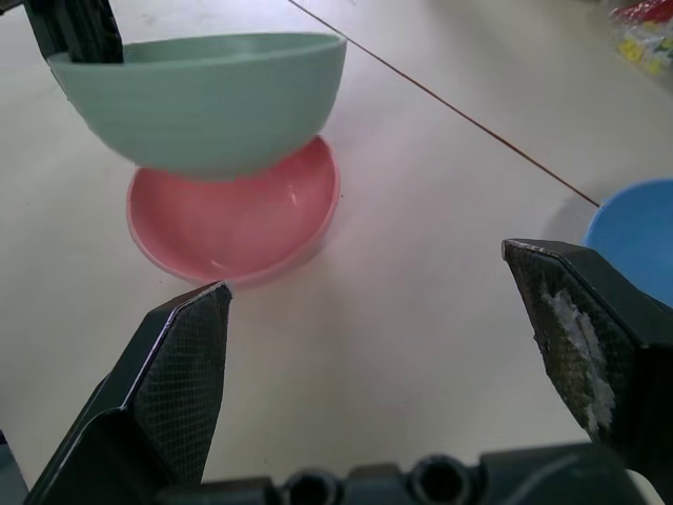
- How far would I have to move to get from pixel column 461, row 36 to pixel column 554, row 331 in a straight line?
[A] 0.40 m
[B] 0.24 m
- [A]
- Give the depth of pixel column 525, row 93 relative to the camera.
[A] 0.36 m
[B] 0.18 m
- [A]
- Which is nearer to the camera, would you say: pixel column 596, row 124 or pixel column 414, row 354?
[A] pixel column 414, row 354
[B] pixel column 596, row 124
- [A]
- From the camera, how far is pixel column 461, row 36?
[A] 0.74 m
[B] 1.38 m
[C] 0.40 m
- [C]
